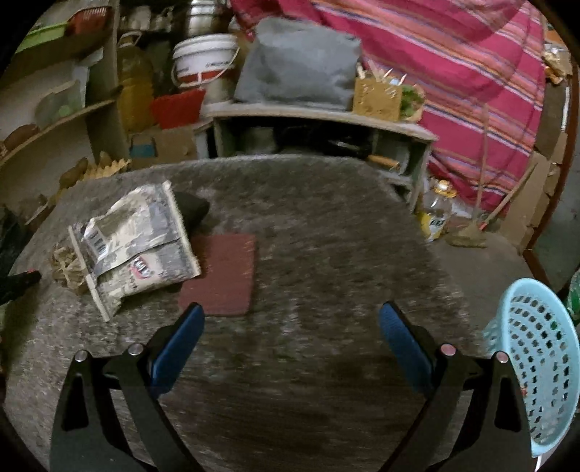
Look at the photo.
- How far is point x=102, y=230 from point x=240, y=184?
A. 179.0 cm
B. 43.2 cm
C. 88.0 cm
D. 21.2 cm
- D
- Can you tell how far point x=390, y=203 is from the camera?
A. 28.8 cm
B. 3.5 cm
C. 14.2 cm
D. 7.0 cm
- A
- Range to point x=224, y=143?
A. 34.1 cm
B. 23.2 cm
C. 50.3 cm
D. 74.1 cm
- D
